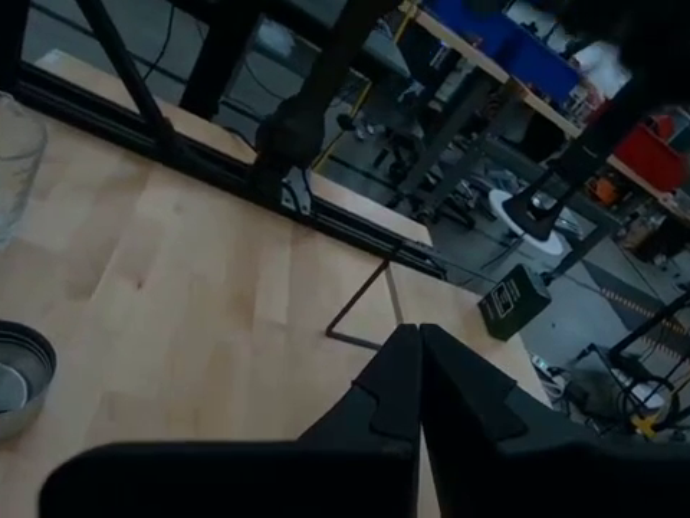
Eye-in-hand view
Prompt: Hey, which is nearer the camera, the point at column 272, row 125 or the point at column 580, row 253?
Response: point at column 272, row 125

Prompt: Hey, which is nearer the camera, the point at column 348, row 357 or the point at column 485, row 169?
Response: point at column 348, row 357

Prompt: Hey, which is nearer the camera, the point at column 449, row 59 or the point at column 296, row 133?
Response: point at column 296, row 133

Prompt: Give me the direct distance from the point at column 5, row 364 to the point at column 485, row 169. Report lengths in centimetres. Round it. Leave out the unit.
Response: 265

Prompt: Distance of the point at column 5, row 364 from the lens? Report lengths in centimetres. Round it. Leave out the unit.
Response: 38

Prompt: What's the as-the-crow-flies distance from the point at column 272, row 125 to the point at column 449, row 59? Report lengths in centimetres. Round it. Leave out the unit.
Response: 252

